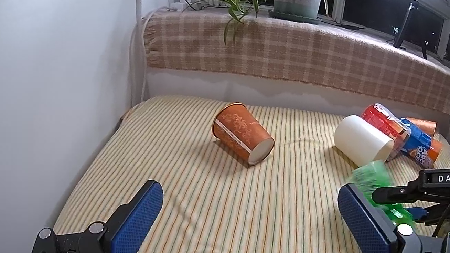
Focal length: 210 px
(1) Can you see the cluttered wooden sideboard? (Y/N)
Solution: N.
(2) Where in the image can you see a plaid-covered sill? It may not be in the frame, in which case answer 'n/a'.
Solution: (299, 57)
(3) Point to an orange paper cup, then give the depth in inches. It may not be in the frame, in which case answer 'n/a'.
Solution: (243, 138), 12.0 in
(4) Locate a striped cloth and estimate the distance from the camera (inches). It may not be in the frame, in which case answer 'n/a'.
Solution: (233, 232), 8.8 in
